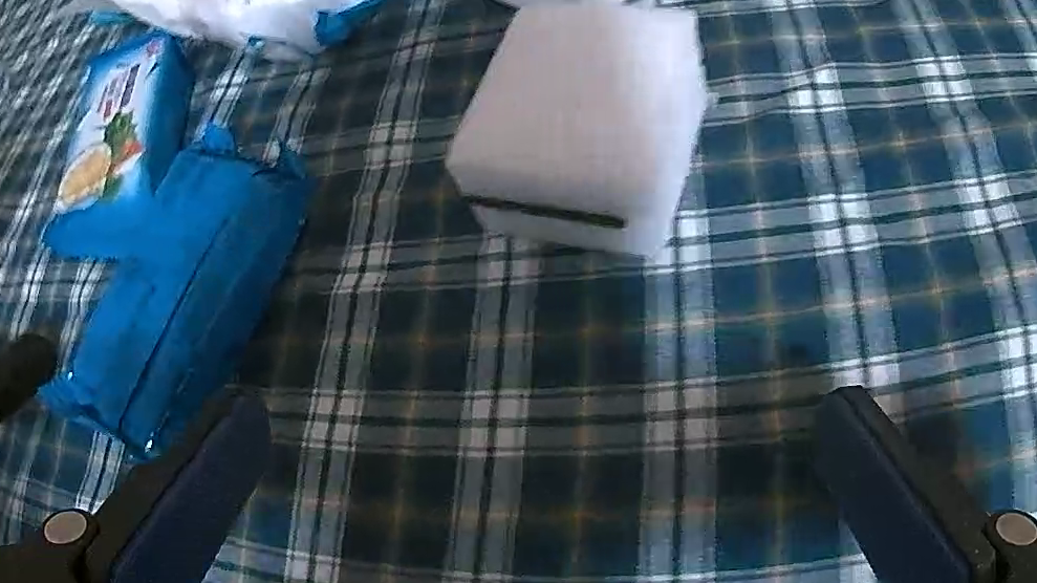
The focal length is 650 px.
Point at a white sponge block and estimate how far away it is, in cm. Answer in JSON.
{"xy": [581, 134], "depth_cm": 12.8}
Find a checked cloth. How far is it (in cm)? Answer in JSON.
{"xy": [749, 486], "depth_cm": 10.9}
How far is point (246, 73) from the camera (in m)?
0.217
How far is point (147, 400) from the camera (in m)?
0.127
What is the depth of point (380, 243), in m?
0.160
